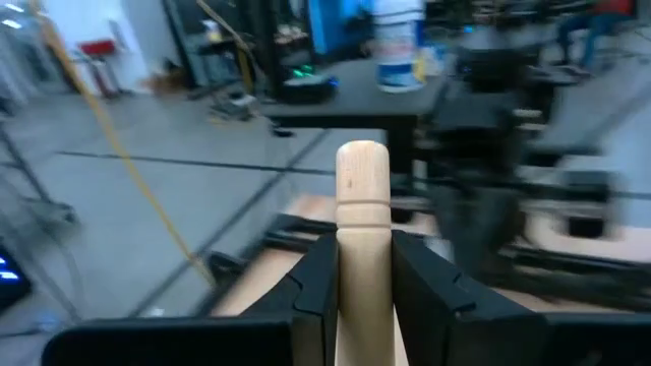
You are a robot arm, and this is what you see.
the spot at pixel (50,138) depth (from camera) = 4.88 m.
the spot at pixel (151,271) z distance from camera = 1.94 m.
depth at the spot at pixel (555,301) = 0.42 m.
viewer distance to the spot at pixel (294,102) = 0.90 m.
